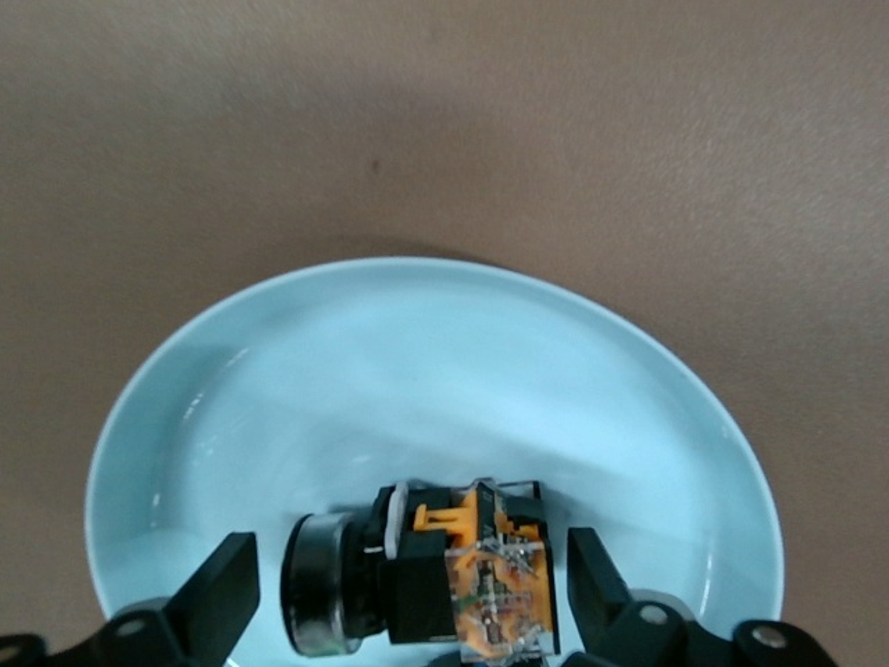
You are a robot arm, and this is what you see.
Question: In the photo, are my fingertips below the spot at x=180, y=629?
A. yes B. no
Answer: B

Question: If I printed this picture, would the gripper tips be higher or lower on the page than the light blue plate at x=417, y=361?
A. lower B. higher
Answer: A

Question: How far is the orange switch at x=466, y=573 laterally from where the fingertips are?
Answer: right: 14 mm

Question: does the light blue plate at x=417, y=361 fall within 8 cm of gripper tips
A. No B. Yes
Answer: B

